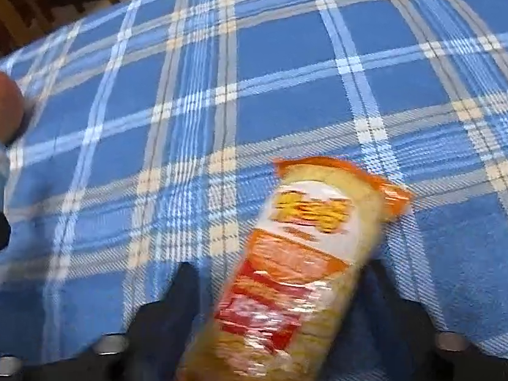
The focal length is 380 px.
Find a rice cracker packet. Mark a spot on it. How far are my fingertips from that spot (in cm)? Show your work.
Where the fingertips would meet: at (287, 277), depth ~ 12.9 cm
Rice cracker packet: at (250, 369), depth ~ 9.6 cm
Forward = object depth - fingertip depth = 9.6 - 12.9 = -3.3 cm
Right of the fingertips ~ -1.1 cm
Down from the fingertips ~ 1.8 cm
Straight-line distance = sqrt(forward**2 + right**2 + down**2) = sqrt((-3.3)**2 + (-1.1)**2 + 1.8**2) = 3.9 cm
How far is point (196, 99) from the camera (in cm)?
19.8
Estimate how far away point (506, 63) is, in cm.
17.2
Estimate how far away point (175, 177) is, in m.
0.169
